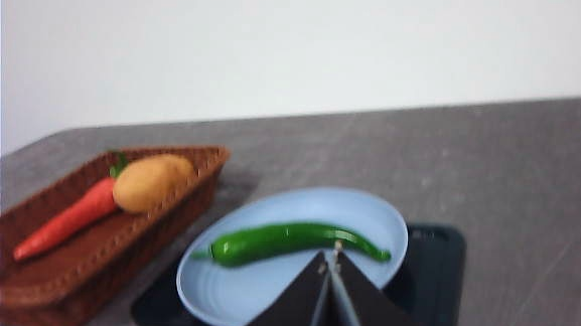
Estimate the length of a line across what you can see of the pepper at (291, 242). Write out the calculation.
Actual span ~ 14.3 cm
Edge pixels: (210, 246), (368, 240)
Apparent span = sqrt((368 - 210)**2 + (246 - 240)**2) = 158 px
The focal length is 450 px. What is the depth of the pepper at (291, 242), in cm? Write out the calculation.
Distance from the camera = focal length * actual span / apparent span = 450 * 14.3 / 158 = 40.7 cm
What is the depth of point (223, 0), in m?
0.76
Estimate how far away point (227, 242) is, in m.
0.41
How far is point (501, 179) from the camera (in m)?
0.50
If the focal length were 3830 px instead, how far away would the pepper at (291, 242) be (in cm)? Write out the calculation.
Distance from the camera = focal length * actual span / apparent span = 3830 * 14.3 / 158 = 346.6 cm
